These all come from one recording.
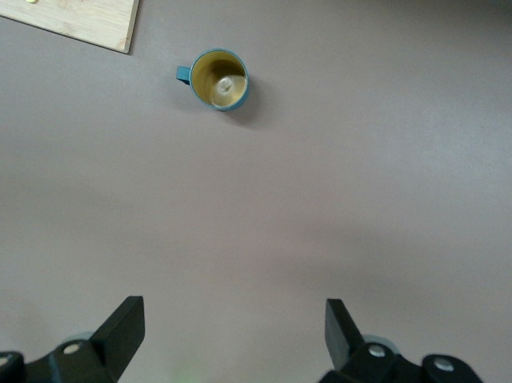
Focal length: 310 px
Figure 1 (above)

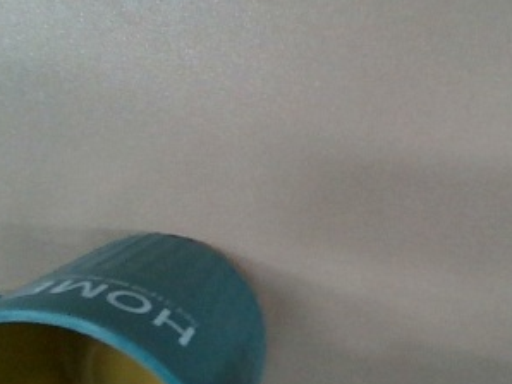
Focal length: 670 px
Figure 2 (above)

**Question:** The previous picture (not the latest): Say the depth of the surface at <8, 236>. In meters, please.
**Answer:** I'd say 0.589 meters.

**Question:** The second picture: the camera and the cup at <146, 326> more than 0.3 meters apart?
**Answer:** no

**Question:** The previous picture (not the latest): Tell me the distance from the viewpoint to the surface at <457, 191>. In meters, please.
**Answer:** Its depth is about 0.549 meters.

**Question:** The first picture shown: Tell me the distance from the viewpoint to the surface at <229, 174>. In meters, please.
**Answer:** Maybe 0.556 meters.

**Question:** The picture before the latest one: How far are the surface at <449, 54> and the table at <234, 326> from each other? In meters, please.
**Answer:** It's about 0.626 meters.

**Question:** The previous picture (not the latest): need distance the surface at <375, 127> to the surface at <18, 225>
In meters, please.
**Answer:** About 0.683 meters apart.

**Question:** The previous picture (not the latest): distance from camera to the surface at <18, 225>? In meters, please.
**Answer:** 0.585 meters, roughly.

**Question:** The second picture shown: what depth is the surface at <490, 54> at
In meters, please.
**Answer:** That's 0.209 meters.

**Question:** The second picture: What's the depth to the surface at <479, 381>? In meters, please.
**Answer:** Its depth is about 0.224 meters.

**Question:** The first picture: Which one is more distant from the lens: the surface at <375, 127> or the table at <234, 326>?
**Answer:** Farther: the table at <234, 326>

